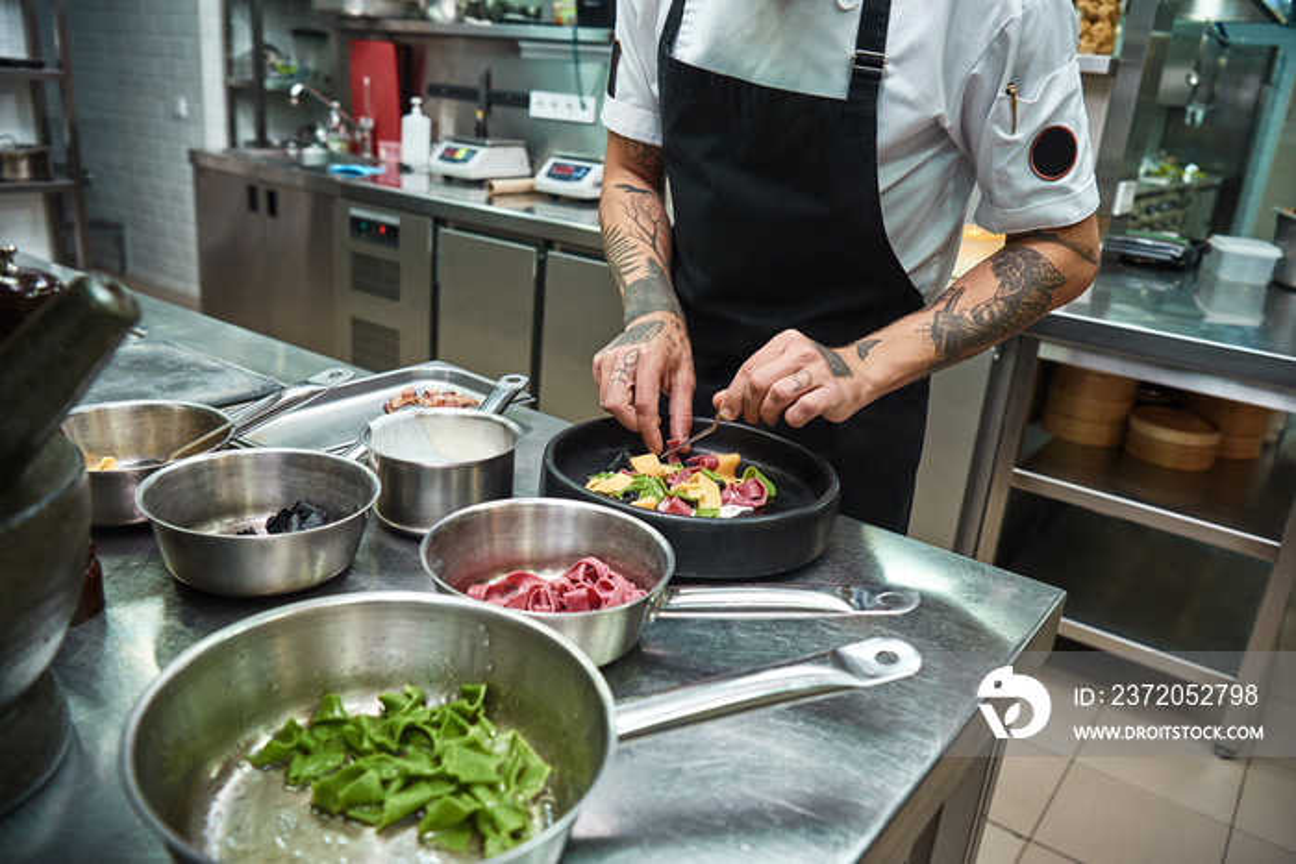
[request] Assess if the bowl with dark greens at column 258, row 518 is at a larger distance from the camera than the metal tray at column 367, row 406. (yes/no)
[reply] No.
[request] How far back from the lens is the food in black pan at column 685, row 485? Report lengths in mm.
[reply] The food in black pan at column 685, row 485 sits about 1045 mm away.
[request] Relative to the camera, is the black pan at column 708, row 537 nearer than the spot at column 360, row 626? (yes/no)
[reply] No.
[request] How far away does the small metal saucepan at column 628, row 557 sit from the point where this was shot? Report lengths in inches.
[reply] I'd estimate 36.5 in.
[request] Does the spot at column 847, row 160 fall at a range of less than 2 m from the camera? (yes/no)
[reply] Yes.
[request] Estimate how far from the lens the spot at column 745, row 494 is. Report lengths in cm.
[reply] About 106.9 cm.
